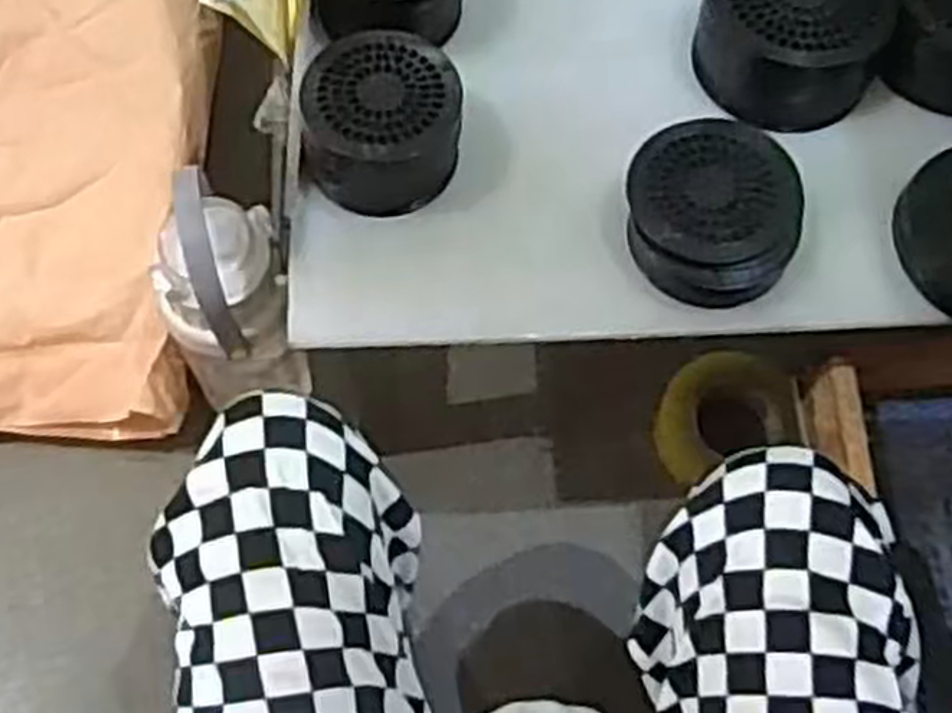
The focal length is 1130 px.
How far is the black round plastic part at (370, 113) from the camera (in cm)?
73.1
